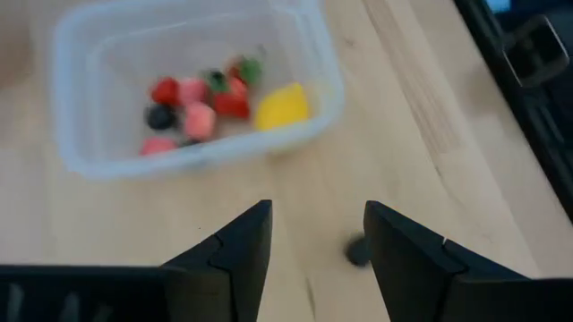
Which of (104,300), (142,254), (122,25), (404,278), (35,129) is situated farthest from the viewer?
(122,25)

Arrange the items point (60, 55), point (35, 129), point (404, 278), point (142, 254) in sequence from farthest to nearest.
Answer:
1. point (35, 129)
2. point (142, 254)
3. point (60, 55)
4. point (404, 278)

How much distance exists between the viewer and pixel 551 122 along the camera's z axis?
262 millimetres

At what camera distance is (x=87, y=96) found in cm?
26.8

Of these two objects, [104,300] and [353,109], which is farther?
[353,109]

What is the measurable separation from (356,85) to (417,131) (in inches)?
2.81

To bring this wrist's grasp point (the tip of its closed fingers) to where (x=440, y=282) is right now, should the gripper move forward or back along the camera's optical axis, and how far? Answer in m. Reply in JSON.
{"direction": "back", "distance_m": 0.049}

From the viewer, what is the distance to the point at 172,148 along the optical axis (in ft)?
0.799

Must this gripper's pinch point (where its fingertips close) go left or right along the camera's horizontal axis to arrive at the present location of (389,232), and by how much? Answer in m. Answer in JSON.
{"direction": "right", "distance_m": 0.018}

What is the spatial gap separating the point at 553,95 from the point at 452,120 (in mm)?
94

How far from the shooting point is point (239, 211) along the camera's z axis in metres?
0.243

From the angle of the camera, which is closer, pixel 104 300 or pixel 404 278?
pixel 104 300

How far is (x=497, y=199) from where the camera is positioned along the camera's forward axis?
9.88 inches

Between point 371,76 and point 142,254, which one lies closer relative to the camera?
point 142,254

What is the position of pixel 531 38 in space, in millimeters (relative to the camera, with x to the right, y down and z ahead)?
(216, -112, 256)

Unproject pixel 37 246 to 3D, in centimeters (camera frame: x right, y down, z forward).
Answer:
(-20.4, 6.7, 23.2)

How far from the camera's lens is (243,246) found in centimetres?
7.3

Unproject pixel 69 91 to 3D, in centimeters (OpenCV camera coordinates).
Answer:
(-13.9, -4.5, 18.1)

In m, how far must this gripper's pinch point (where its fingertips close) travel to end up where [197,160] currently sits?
0.096

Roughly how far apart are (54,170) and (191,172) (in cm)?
11.9

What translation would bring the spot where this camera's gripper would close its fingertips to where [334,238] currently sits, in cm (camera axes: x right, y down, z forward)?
(2.7, 4.3, 12.9)

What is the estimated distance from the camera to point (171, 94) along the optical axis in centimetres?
24.5

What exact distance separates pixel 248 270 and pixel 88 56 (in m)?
0.302

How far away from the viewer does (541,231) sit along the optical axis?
24.5 centimetres

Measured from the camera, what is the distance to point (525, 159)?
0.856ft

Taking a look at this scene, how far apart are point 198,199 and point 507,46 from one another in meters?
0.325

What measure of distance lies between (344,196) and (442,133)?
11.1cm
